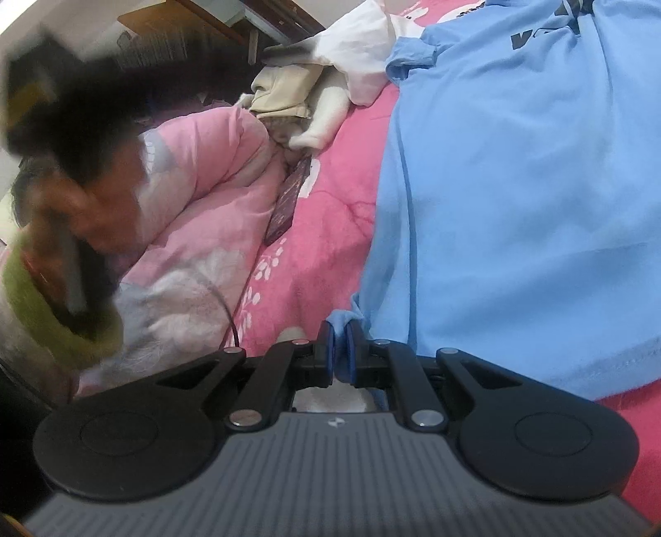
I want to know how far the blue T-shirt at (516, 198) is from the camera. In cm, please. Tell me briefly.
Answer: Somewhere near 16.3 centimetres.
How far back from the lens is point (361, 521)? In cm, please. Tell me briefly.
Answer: Point (361, 521) sits about 3.4 centimetres away.
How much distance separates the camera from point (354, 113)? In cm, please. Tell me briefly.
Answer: It's roughly 41.7 centimetres from the lens.
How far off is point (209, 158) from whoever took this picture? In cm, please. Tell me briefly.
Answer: About 35.8 centimetres from the camera.
